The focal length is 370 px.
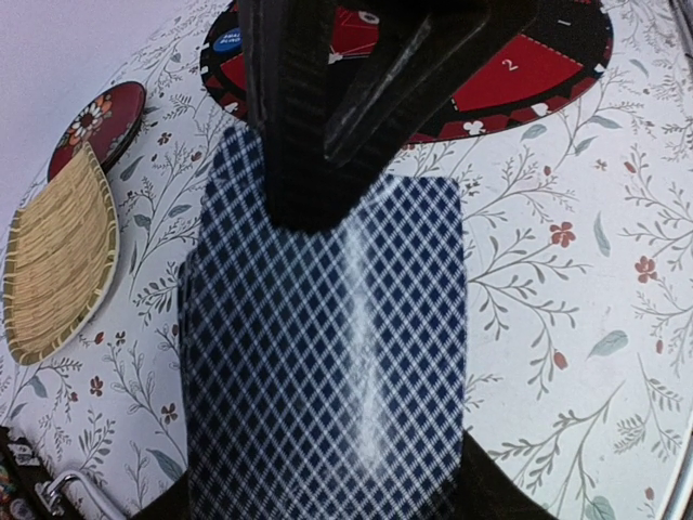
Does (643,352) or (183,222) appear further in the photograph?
(183,222)

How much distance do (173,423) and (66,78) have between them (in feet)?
1.535

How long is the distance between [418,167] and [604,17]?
0.305 m

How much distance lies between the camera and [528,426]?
16.4cm

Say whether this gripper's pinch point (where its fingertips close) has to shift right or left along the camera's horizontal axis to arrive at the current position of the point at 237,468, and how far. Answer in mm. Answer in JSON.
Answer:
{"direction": "left", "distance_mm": 21}

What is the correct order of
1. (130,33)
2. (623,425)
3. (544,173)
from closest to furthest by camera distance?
1. (623,425)
2. (544,173)
3. (130,33)

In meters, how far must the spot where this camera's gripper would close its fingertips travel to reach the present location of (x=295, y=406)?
0.036

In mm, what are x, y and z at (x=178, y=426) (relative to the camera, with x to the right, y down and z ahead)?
(-108, 111, 206)

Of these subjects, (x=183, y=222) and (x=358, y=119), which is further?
(x=183, y=222)

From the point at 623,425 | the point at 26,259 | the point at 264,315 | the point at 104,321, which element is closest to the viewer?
the point at 264,315

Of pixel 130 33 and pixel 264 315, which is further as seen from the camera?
pixel 130 33

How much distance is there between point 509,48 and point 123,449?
0.447 meters

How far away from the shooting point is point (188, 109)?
33.0 cm

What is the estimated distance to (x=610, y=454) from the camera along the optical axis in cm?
14.5

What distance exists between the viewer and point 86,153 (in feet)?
0.978

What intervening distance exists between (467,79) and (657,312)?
203 millimetres

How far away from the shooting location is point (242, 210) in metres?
0.070

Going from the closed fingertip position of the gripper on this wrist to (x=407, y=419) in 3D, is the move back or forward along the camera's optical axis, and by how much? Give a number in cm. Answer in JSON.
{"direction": "back", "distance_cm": 2.2}

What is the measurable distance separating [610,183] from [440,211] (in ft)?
0.675

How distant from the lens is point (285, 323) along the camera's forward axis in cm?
7.0

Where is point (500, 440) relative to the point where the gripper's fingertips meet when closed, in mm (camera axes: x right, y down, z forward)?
(82, 45, 71)

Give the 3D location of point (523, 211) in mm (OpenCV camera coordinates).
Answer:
(113, -27, 213)

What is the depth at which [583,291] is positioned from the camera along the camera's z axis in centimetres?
18.4

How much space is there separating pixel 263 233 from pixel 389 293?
0.029 metres

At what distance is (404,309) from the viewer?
7.7cm

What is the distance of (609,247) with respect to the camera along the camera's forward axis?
0.622 feet

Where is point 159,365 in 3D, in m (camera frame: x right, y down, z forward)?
(-0.127, 0.076, 0.225)
